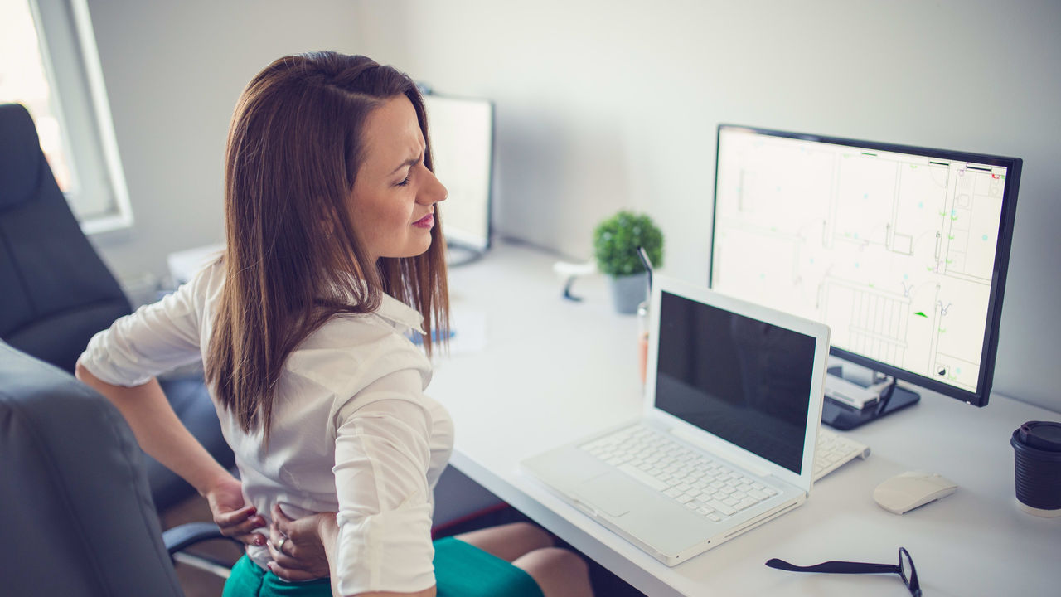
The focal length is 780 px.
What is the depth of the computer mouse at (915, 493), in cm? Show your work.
Edges: (879, 506), (947, 479)
Actual span ≈ 9.5 cm
Apparent span = √((947 − 879)² + (506 − 479)²) = 73 px
Distance = focal length × actual span / apparent span = 780 × 9.5 / 73 = 101.5 cm
